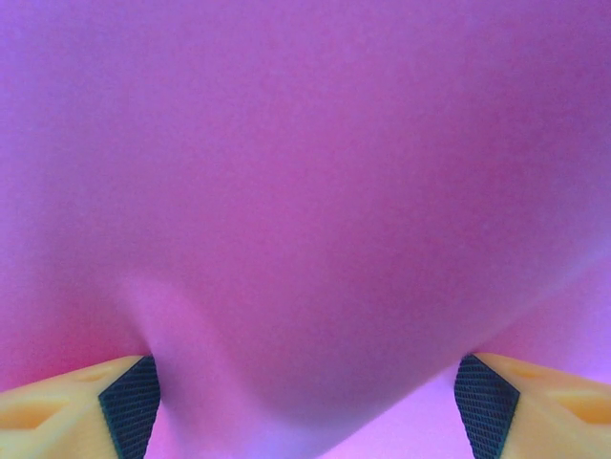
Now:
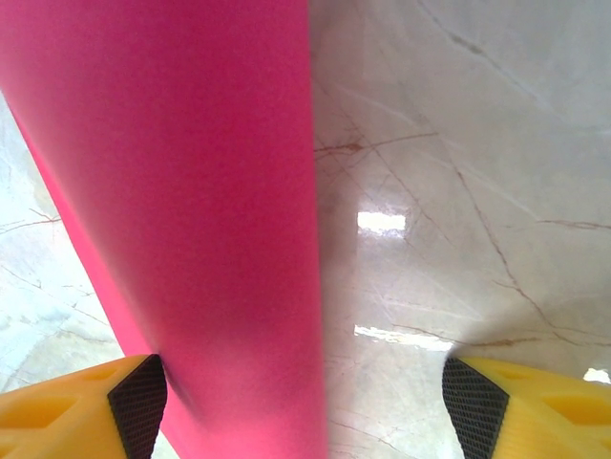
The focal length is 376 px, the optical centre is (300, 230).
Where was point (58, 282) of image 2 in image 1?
out of view
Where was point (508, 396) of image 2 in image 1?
on the gripper
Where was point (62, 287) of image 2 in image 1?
out of view
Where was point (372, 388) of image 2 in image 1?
out of view
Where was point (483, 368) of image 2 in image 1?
on the gripper
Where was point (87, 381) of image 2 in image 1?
on the gripper
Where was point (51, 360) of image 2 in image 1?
out of view
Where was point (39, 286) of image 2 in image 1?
out of view
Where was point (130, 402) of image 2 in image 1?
on the gripper
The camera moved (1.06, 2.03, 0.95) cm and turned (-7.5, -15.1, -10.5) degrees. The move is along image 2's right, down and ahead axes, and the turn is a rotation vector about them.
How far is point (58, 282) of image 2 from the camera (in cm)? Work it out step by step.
Match in image 1: out of view, so can't triangulate
Estimated depth ≈ 13.0 cm
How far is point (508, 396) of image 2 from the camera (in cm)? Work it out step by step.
Match in image 1: it moves with the camera, so can't triangulate
Estimated depth ≈ 6.8 cm
